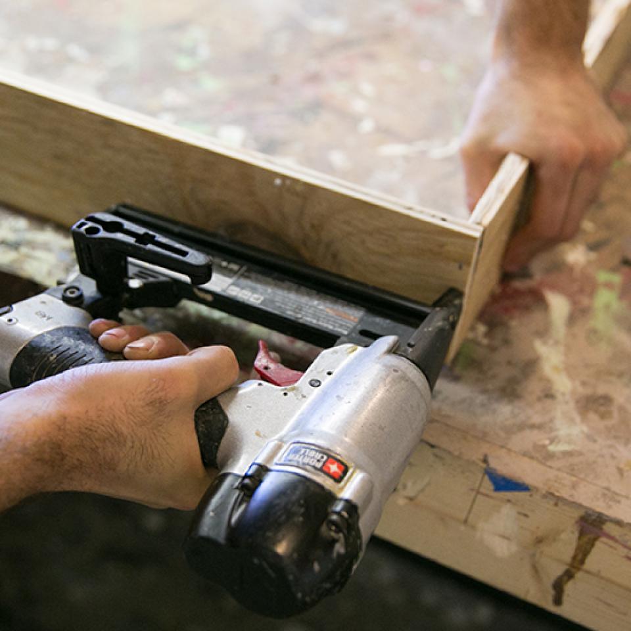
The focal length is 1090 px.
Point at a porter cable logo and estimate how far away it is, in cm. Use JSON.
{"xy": [314, 460], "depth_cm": 45.6}
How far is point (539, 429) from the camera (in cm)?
57.6
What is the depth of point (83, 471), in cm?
48.7
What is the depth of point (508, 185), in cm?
59.7
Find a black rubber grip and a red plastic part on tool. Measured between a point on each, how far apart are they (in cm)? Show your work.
Black rubber grip: at (90, 352), depth ≈ 52.2 cm
Red plastic part on tool: at (273, 368), depth ≈ 52.5 cm
Difference in the image plane ≈ 8.8 cm
Depth difference = 52.5 - 52.2 = 0.3 cm
Distance = √(difference in the image plane² + depth difference²) = √(8.8² + 0.3²) = 8.8 cm
